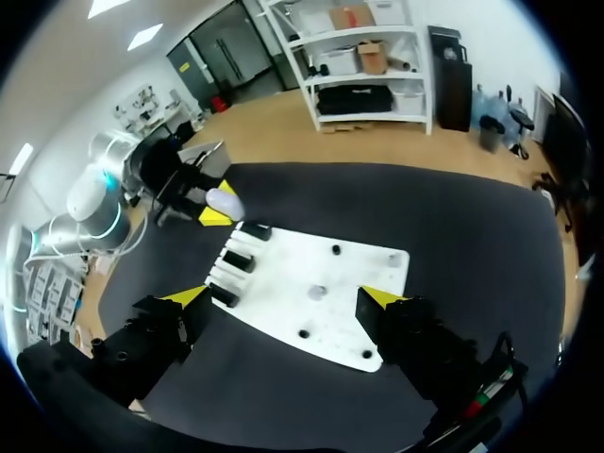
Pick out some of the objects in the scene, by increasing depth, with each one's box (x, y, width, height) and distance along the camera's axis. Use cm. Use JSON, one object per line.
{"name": "white plastic board", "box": [206, 224, 204, 148], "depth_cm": 25.4}
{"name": "white plastic bin", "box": [317, 46, 43, 30], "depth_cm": 120.2}
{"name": "white plastic bin", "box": [388, 80, 38, 35], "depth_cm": 124.4}
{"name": "black bag", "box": [317, 85, 76, 29], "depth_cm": 163.0}

